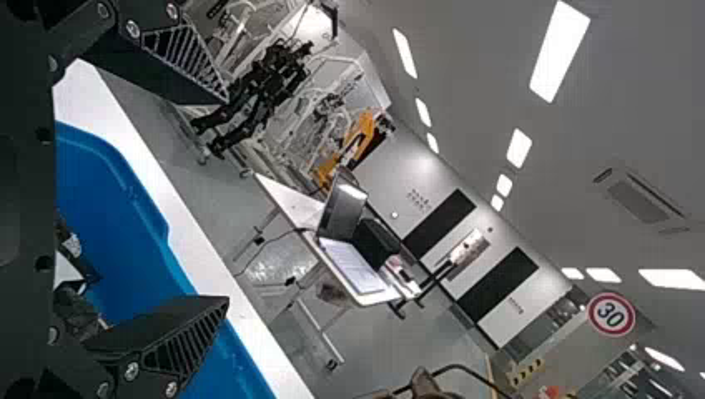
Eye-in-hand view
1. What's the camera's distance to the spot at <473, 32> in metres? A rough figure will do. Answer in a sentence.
It's about 3.8m away.
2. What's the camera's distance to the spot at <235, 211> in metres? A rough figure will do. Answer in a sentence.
It's about 2.9m away.
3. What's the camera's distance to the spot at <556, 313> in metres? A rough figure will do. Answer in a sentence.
It's about 8.6m away.
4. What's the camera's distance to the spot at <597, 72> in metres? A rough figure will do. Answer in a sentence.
It's about 2.7m away.
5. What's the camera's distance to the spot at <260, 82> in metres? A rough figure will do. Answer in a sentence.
It's about 3.2m away.
